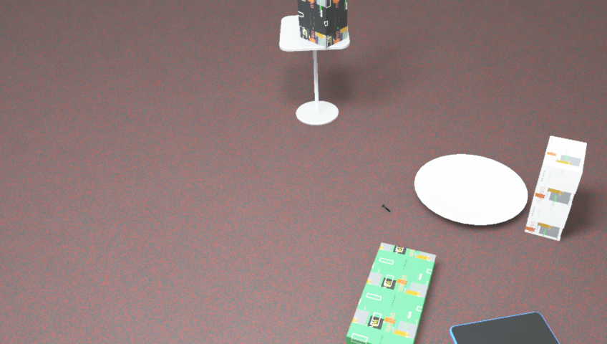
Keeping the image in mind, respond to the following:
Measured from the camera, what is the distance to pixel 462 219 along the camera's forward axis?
3.555 ft

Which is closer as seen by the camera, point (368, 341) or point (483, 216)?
point (368, 341)

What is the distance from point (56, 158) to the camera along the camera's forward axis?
1.343 meters

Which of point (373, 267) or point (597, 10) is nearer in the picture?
point (373, 267)

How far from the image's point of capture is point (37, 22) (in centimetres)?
203.5

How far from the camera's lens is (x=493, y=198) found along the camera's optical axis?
1146mm

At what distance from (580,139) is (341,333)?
78.9cm

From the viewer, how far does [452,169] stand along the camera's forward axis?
1.222m

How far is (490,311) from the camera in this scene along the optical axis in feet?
3.051

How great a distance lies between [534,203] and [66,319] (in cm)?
87.0

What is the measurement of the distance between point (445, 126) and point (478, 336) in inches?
24.44

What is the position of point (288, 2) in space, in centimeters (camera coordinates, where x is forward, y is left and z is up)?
(206.9, 5.5, 63.8)

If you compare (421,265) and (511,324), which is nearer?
(511,324)

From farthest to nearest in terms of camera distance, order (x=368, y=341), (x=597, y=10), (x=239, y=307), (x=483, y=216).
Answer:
(x=597, y=10) > (x=483, y=216) > (x=239, y=307) > (x=368, y=341)

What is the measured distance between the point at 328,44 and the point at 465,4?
0.971 meters

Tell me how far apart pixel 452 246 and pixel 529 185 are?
26.4cm

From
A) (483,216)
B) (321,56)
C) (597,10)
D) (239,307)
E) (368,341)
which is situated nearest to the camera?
(368,341)

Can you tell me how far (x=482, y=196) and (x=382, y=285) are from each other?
344 millimetres

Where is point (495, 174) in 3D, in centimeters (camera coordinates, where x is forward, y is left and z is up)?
(119.7, -41.9, -0.5)

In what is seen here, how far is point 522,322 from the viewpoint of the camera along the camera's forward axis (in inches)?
35.45

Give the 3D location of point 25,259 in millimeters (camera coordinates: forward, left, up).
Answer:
(1079, 546, -172)

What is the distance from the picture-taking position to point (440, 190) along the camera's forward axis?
3.856ft

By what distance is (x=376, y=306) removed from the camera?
918 mm
